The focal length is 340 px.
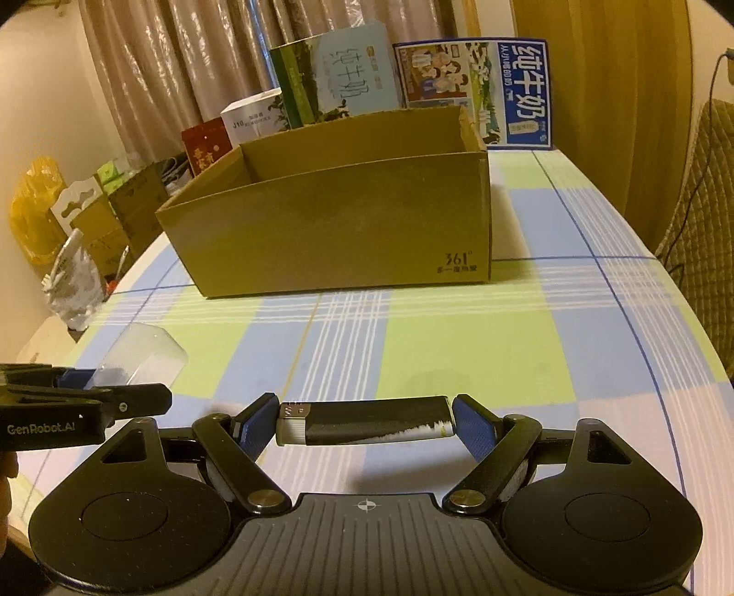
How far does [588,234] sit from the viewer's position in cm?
34.2

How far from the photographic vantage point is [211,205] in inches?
11.63

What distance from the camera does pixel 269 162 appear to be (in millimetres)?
470

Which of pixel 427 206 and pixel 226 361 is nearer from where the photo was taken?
pixel 427 206

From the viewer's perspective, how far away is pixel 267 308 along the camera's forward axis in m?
0.36

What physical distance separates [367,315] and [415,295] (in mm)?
51

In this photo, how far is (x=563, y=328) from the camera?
0.844 ft

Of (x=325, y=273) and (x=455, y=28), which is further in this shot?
(x=455, y=28)

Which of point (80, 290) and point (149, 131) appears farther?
point (149, 131)

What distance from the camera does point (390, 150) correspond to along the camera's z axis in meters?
0.43

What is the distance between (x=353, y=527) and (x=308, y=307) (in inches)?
12.02

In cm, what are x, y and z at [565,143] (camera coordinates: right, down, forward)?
(44.7, -39.1, 60.8)

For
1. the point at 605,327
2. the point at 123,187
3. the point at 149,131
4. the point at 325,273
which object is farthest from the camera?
the point at 149,131

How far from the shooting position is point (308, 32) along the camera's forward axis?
107.1cm

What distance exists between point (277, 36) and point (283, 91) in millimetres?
1002

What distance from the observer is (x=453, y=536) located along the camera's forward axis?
0.05 m

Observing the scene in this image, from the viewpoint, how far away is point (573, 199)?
401mm

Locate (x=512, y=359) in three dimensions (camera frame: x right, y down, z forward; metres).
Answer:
(0.113, 0.033, 0.249)

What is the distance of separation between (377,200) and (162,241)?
0.52 meters

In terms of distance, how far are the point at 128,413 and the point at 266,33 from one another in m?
1.58

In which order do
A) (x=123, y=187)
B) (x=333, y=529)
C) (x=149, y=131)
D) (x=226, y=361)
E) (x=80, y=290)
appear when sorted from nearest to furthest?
(x=333, y=529) → (x=226, y=361) → (x=80, y=290) → (x=123, y=187) → (x=149, y=131)

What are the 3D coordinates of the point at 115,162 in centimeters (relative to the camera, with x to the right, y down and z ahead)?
(-110.5, -67.6, 108.5)

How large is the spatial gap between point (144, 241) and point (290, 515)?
142.0 centimetres
